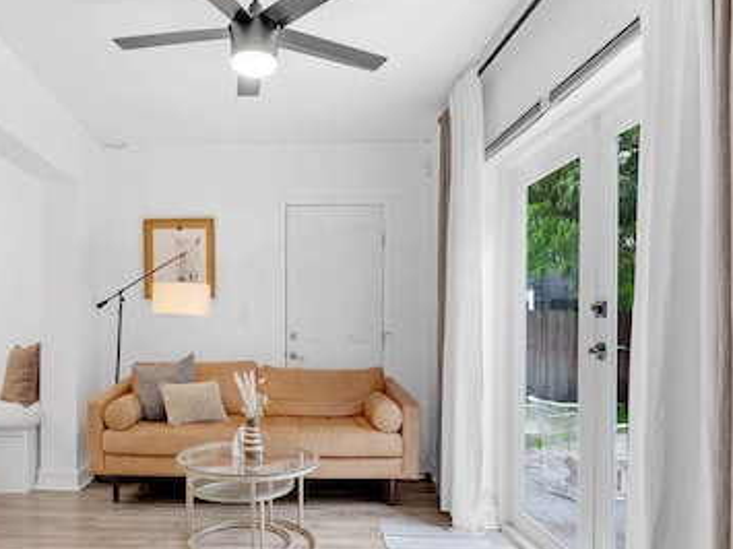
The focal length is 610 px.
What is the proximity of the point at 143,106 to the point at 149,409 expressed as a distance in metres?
2.03

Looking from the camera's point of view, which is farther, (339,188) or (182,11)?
(339,188)

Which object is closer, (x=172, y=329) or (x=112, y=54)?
(x=112, y=54)

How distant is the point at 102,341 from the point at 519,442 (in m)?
3.11

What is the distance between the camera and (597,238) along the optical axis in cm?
277

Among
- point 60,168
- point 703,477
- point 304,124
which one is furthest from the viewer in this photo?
point 304,124

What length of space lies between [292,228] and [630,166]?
2777mm

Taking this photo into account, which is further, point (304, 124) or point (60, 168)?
point (304, 124)

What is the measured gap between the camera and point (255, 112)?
4159mm

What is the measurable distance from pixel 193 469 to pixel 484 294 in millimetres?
1895

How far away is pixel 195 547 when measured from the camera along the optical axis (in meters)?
2.95

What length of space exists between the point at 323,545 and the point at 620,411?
158 centimetres

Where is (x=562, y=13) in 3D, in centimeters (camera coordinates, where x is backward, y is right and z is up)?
(-267, 74, 101)

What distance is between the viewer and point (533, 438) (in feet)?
11.3

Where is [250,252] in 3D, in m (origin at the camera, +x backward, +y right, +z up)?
(-4.80, -0.93, 0.16)

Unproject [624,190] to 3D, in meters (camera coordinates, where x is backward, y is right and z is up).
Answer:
(-2.62, 0.97, 0.31)

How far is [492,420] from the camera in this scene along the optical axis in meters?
3.71

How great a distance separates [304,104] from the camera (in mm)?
4036

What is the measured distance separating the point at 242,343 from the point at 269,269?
63 centimetres

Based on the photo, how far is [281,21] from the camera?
234 centimetres

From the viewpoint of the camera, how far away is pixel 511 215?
12.2 ft

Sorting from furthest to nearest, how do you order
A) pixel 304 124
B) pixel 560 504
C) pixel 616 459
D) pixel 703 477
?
pixel 304 124 > pixel 560 504 > pixel 616 459 > pixel 703 477

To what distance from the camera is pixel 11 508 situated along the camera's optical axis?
3.41m
